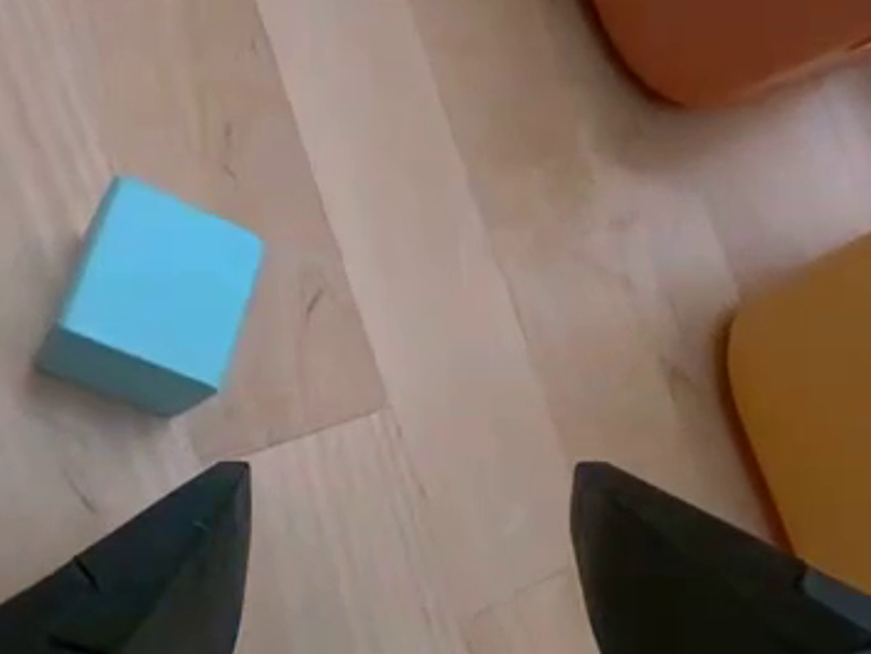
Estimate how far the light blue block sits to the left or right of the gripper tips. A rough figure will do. Left by 4 cm.
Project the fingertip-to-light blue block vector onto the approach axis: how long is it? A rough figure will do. Approx. 3 cm.
